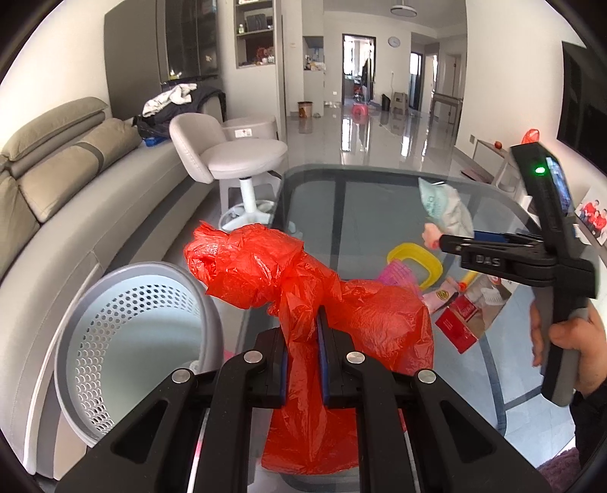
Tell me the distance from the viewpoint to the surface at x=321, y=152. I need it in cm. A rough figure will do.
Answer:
207 cm.
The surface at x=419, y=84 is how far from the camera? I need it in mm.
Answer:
Approximately 3969 mm.
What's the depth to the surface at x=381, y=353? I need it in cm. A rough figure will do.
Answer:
Roughly 10 cm.
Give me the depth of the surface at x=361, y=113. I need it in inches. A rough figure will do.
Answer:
143 in or so.
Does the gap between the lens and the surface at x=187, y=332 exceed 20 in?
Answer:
no
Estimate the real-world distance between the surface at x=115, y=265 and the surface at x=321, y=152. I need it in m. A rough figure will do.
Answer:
Around 1.99 m.
